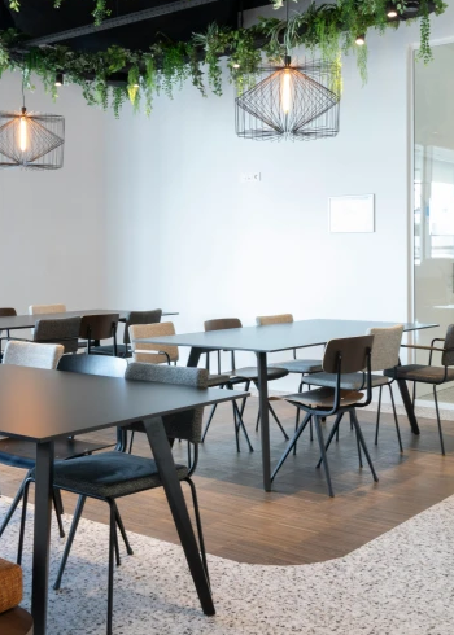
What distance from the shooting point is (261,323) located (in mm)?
6189

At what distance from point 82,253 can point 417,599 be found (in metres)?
7.39

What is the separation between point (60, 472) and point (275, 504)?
64.5 inches

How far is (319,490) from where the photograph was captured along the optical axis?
442 cm

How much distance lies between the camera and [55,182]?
30.7ft

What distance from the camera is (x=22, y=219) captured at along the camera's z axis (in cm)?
903

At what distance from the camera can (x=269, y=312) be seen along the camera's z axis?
27.2 feet

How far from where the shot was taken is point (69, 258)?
9550 millimetres

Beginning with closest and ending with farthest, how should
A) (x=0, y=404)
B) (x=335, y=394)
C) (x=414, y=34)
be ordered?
(x=0, y=404)
(x=335, y=394)
(x=414, y=34)

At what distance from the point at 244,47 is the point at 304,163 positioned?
123cm

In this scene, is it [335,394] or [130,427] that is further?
[335,394]

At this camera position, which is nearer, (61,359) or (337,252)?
(61,359)

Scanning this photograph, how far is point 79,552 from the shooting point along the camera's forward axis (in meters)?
3.44

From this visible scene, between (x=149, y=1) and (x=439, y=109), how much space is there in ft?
8.57

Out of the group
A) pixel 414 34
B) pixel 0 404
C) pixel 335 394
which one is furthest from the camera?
pixel 414 34

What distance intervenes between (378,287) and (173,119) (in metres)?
3.20

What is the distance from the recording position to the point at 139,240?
31.3 ft

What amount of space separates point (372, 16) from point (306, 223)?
2.04 m

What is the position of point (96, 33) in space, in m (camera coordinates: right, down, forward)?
(-1.16, -2.52, 7.36)

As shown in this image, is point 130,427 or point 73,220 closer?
point 130,427

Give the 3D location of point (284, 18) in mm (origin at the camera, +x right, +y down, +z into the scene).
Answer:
(534, -2757, 7664)

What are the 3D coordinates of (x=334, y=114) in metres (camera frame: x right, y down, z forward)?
(0.98, -1.85, 7.53)

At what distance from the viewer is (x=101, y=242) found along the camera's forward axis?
9842 millimetres
